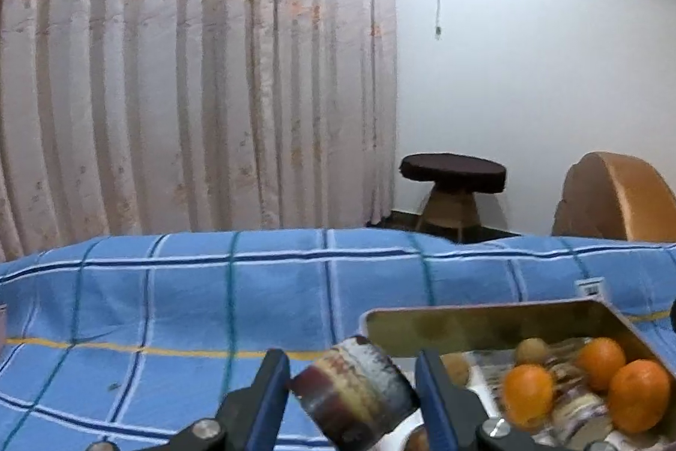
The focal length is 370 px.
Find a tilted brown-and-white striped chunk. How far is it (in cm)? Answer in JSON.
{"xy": [355, 402], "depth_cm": 9.8}
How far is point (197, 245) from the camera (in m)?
0.299
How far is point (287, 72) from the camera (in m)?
1.380
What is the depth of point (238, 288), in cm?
27.8
